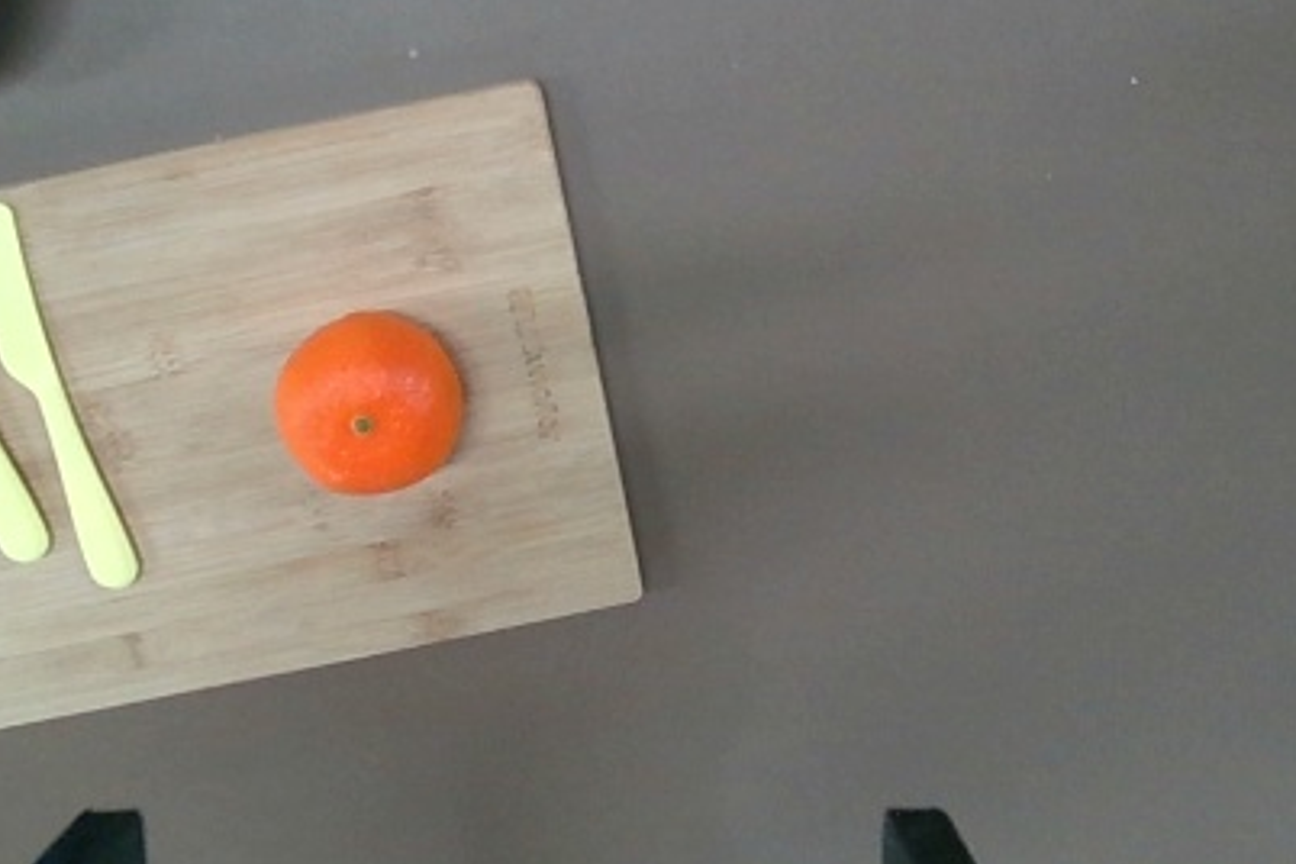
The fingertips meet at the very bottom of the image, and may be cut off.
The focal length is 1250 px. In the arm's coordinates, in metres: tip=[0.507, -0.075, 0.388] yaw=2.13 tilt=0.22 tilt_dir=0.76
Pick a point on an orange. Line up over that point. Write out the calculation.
Orange: at (369, 401)
Going straight down, the gripper lands at: (531, 244)
Gap right in the image ≈ -0.064 m
Gap up in the image ≈ -0.048 m
Image right, in the arm's axes = (cos(yaw), sin(yaw)) = (cos(2.13), sin(2.13)) = (-0.531, 0.848)
Image up, in the arm's axes = (-sin(yaw), cos(yaw)) = (-0.848, -0.531)
Move = gap right × image right + gap up × image up = -0.064 × (-0.531, 0.848) + (-0.048) × (-0.848, -0.531) = (0.075, -0.029) m
Target = tip + move = (0.507, -0.075) + (0.075, -0.029) = (0.582, -0.104) m
Length of the move = √(0.075² + (-0.029)²) = 0.080 m
Lined up already (within 0.02 m)? 0.080 ≥ 0.02, so no
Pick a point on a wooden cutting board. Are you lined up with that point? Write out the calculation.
Wooden cutting board: at (188, 269)
Going straight down, the gripper lands at: (531, 244)
Gap right in the image ≈ -0.144 m
Gap up in the image ≈ -0.006 m
Image right, in the arm's axes = (cos(yaw), sin(yaw)) = (cos(2.13), sin(2.13)) = (-0.531, 0.848)
Image up, in the arm's axes = (-sin(yaw), cos(yaw)) = (-0.848, -0.531)
Move = gap right × image right + gap up × image up = -0.144 × (-0.531, 0.848) + (-0.006) × (-0.848, -0.531) = (0.082, -0.119) m
Target = tip + move = (0.507, -0.075) + (0.082, -0.119) = (0.589, -0.194) m
Length of the move = √(0.082² + (-0.119)²) = 0.145 m
Lined up (within 0.02 m)? 0.145 ≥ 0.02, so no
